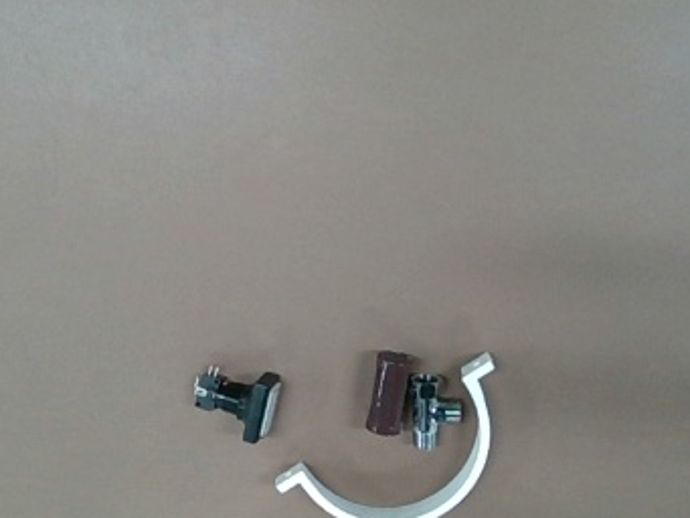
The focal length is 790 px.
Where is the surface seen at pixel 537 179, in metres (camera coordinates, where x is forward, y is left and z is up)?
(0.593, -0.143, 0.059)

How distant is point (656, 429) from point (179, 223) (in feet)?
1.350

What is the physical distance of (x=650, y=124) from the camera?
0.585 meters

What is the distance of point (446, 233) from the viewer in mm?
602

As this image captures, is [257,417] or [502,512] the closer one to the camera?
[257,417]

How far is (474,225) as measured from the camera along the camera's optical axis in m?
0.600

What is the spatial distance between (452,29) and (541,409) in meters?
0.301

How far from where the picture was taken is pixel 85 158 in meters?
0.599

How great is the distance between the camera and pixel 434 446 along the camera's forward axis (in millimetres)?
627

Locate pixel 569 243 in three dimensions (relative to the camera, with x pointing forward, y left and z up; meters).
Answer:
(0.601, -0.170, 0.011)

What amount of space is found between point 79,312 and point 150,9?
23.9 cm

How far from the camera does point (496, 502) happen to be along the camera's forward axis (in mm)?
637

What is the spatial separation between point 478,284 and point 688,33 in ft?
0.770

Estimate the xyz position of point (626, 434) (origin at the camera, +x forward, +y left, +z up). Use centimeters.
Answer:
(62.5, -22.5, -14.0)

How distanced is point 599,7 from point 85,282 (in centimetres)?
43.7

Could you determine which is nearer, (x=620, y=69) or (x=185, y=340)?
(x=620, y=69)

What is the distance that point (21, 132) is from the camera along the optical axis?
596mm

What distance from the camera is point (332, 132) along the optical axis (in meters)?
0.591

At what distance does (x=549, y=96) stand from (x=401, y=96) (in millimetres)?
108

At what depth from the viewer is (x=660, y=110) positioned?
583 millimetres
